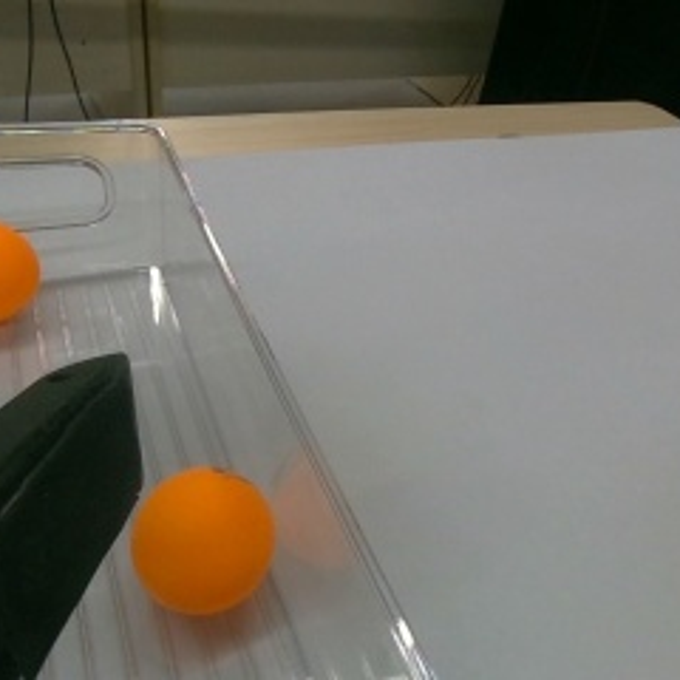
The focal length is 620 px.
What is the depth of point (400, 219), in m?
0.37
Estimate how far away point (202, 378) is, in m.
0.26
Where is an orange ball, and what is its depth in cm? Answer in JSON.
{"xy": [202, 548], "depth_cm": 15.8}
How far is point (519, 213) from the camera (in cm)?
40.1
